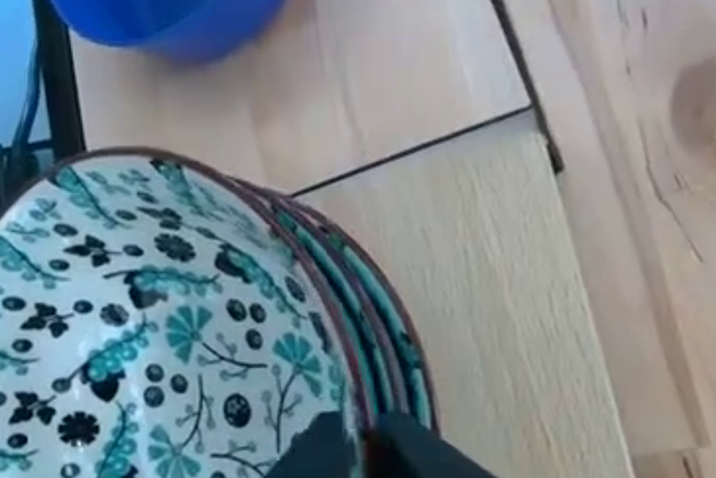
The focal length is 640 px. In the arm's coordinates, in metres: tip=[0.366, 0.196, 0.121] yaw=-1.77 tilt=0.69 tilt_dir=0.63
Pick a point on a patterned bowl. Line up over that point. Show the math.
Patterned bowl: pixel (148, 358)
Where the gripper would land: (485, 418)
Error right in the picture ≈ -0.068 m
Error up in the picture ≈ 0.016 m
Picture right, in the arm's axes = (cos(yaw), sin(yaw)) = (cos(-1.77), sin(-1.77)) = (-0.198, -0.980)
Picture up, in the arm's axes = (-sin(yaw), cos(yaw)) = (0.980, -0.198)
Move = error right * picture right + error up * picture up = -0.068 * (-0.198, -0.980) + 0.016 * (0.980, -0.198) = (0.029, 0.063) m
Target = tip + move = (0.366, 0.196) + (0.029, 0.063) = (0.395, 0.259) m
Distance to move = sqrt(0.029^2 + 0.063^2) = 0.069 m
Lined up before moving (within 0.02 m)? 0.069 >= 0.02, so no
